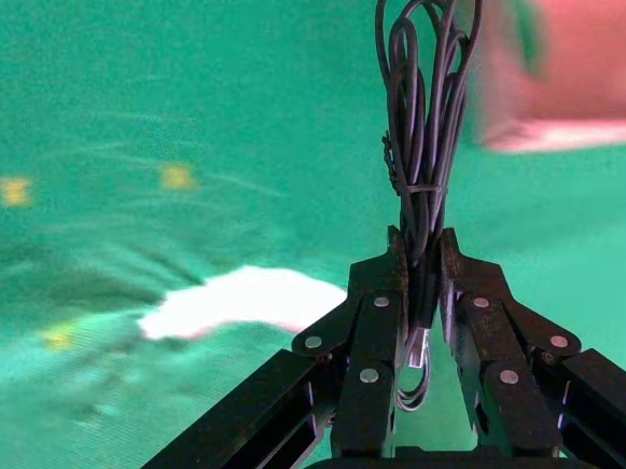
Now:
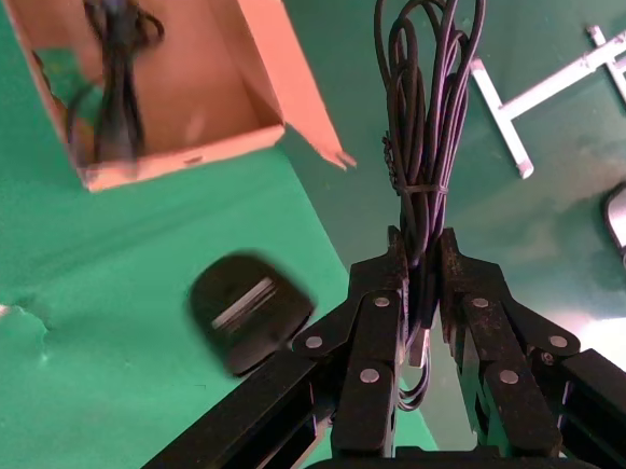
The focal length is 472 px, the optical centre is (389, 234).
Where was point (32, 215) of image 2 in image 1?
hidden
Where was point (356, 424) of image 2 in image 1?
on the gripper
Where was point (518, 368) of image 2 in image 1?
on the gripper
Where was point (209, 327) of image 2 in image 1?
hidden
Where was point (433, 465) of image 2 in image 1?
on the gripper
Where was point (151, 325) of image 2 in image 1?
hidden
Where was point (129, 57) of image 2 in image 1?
out of view
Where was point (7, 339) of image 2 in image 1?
hidden
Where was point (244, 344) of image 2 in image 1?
hidden
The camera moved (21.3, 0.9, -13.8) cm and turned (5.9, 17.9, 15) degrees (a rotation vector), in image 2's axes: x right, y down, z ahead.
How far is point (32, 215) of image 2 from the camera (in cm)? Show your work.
Same point in image 1: hidden, so can't triangulate
Depth by eye: about 38.1 cm
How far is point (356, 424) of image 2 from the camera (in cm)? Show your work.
Same point in image 1: it moves with the camera, so can't triangulate
Depth by eye: about 7.6 cm
